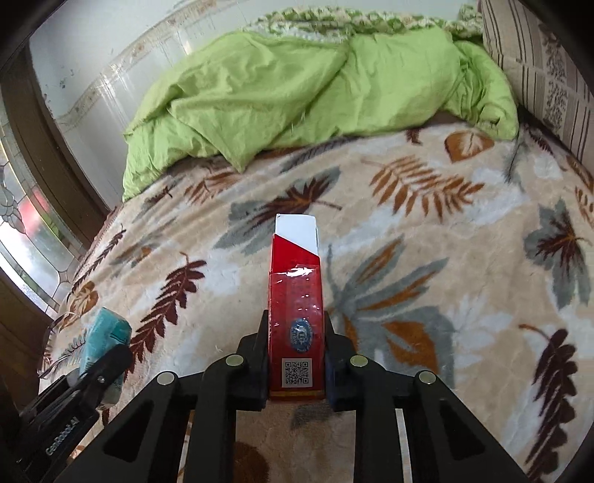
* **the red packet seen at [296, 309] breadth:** 2cm
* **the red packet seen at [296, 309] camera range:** 9cm
